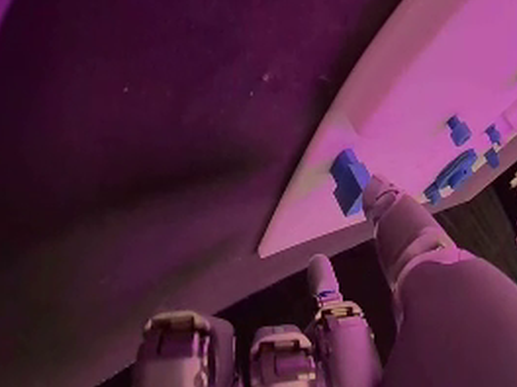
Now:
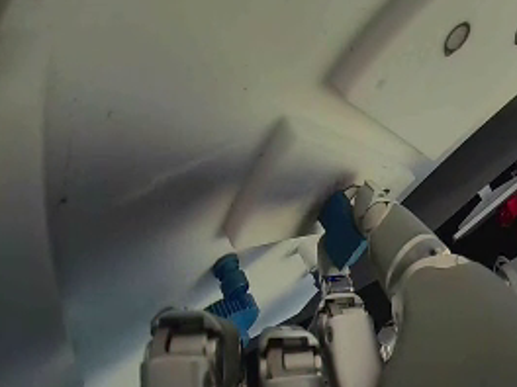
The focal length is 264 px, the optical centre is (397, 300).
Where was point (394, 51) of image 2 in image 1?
out of view
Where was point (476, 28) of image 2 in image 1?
out of view
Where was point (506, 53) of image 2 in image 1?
out of view
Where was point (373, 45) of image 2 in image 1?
out of view
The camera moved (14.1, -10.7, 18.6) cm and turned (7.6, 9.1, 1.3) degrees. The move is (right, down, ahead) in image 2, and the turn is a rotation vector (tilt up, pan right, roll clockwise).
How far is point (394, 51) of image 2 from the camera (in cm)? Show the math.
Same point in image 1: out of view, so can't triangulate
Depth by eye ≈ 6.8 cm
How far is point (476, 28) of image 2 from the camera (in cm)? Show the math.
Same point in image 1: out of view, so can't triangulate
Depth by eye ≈ 7.7 cm
